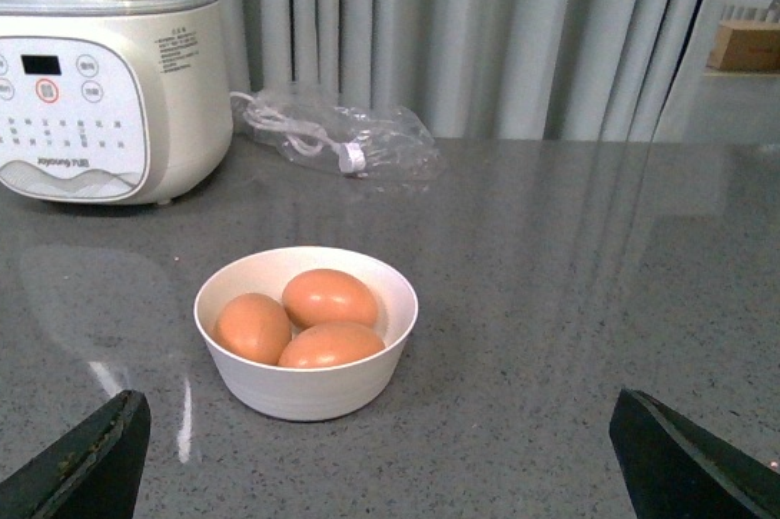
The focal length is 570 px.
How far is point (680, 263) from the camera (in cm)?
43.3
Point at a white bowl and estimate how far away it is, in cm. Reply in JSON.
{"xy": [279, 392], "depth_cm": 26.7}
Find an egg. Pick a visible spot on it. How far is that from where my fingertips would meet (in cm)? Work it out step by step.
Where the fingertips would meet: at (367, 406), depth ~ 10.0 cm
Egg: at (329, 343), depth ~ 27.4 cm
Forward = object depth - fingertip depth = 27.4 - 10.0 = 17.4 cm
Right of the fingertips ~ -0.5 cm
Down from the fingertips ~ 0.9 cm
Distance = sqrt(forward**2 + right**2 + down**2) = sqrt(17.4**2 + (-0.5)**2 + 0.9**2) = 17.4 cm
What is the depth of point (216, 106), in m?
0.530
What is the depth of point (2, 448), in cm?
27.4
